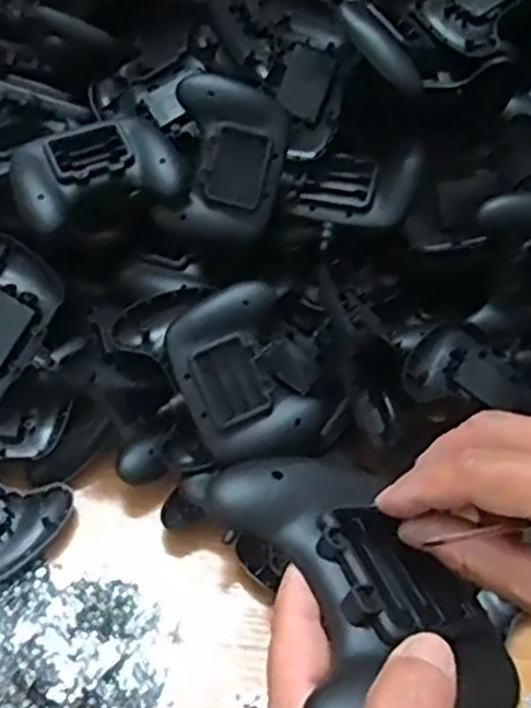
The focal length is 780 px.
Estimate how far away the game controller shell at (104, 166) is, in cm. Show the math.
Endpoints: (13, 196), (175, 148)
Actual size ≈ 12.8 cm
Apparent size = sqrt((175 - 13)^2 + (196 - 148)^2) = 169 px
Depth = focal length * actual size / apparent size = 780 * 12.8 / 169 = 59.1 cm
